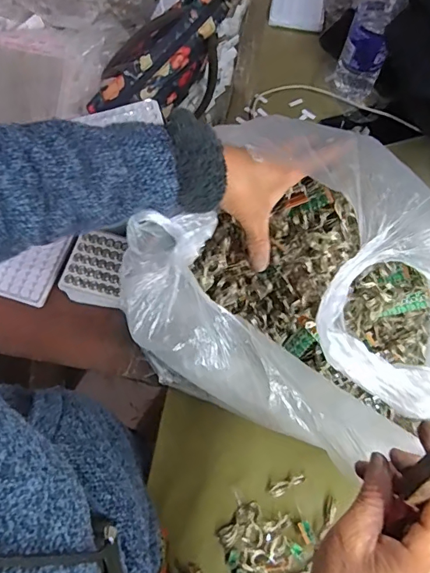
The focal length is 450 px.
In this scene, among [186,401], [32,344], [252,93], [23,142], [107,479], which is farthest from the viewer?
[252,93]

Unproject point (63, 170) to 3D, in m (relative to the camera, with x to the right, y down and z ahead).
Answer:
(-0.111, -0.086, 0.328)

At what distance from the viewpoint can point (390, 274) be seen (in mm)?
459

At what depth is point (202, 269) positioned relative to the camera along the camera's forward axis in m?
0.435

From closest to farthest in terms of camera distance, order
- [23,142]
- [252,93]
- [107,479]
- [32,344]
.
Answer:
[23,142]
[107,479]
[32,344]
[252,93]

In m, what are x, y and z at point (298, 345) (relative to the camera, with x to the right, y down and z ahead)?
(0.089, 0.063, 0.481)

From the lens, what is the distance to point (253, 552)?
49.3cm

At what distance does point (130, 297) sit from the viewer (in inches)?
13.46

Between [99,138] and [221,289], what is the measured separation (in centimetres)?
18.6

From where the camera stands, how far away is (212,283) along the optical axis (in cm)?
43.9

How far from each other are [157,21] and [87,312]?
424mm

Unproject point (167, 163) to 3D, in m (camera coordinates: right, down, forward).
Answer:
(-0.037, -0.097, 0.349)

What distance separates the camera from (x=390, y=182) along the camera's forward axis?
34.7 cm

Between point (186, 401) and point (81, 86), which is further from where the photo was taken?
point (81, 86)

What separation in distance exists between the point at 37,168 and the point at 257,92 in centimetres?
47.5

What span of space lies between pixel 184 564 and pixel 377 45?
2.252 ft

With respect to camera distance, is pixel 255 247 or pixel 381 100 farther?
pixel 381 100

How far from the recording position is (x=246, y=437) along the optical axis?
21.45 inches

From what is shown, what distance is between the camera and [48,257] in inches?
25.20

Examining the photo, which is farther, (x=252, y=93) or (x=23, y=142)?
(x=252, y=93)

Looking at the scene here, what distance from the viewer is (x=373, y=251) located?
0.318 meters

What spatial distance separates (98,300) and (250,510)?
1.042ft

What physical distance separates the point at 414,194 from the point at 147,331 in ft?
0.759
